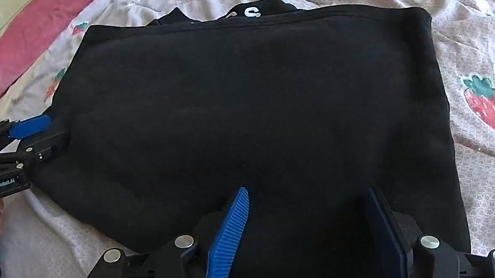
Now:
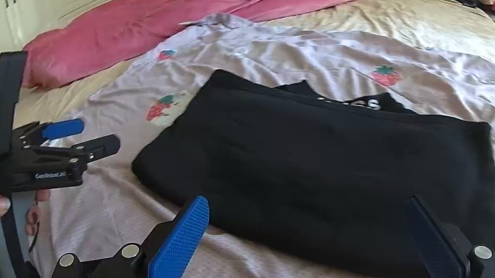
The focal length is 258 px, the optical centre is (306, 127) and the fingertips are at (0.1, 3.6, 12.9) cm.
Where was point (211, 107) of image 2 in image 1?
[80, 70]
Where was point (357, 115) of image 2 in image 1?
[225, 29]
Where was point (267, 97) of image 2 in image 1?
[129, 39]
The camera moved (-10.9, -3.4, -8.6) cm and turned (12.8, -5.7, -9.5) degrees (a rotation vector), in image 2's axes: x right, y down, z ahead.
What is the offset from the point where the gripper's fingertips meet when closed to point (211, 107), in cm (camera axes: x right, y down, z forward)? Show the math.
In image 1: (80, 70)
Lens distortion: too large to triangulate
Estimated depth: about 33.7 cm
Right of the camera: about -13.1 cm
Down from the camera: about -2.8 cm
Offset = (right, down, depth) - fingertips = (-13.1, -2.8, 33.7) - (0.1, 3.6, 12.9) = (-13.2, -6.4, 20.8) cm
Between the fingers? no
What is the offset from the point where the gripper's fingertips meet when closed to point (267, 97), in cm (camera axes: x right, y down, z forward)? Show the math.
In image 1: (129, 39)
Lens distortion: too large to triangulate
Estimated depth: about 35.4 cm
Right of the camera: about -5.5 cm
Down from the camera: about -4.3 cm
Offset = (right, down, depth) - fingertips = (-5.5, -4.3, 35.4) - (0.1, 3.6, 12.9) = (-5.6, -7.9, 22.5) cm
Between the fingers? no
